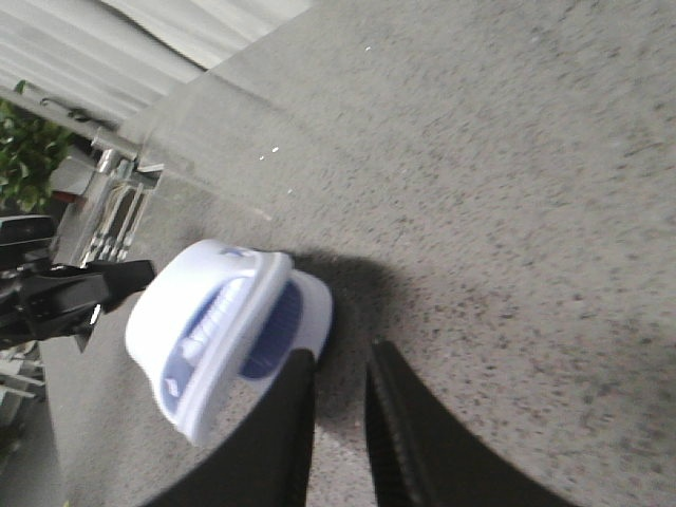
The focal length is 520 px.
(1) Tell me which of pixel (40, 276) and pixel (51, 18) is more distant from the lens.
Solution: Looks like pixel (51, 18).
(2) Looking at this photo, what's the depth of pixel (39, 238)?
Solution: About 0.477 m.
(3) Compute the depth of pixel (99, 278) in camera coordinates.
Solution: Depth: 0.421 m.
(4) Please give distance of pixel (264, 238) from pixel (407, 428).
Solution: roughly 0.392 m
(5) quick check: pixel (515, 96) or pixel (407, 428) closer to cam?
Solution: Pixel (407, 428) is closest.
(6) Please estimate how far pixel (51, 18) lies from pixel (39, 238).
Solution: Close to 0.681 m.
(7) Less than 1 m from the camera: is that where pixel (264, 238) is? (Y/N)
Solution: Y
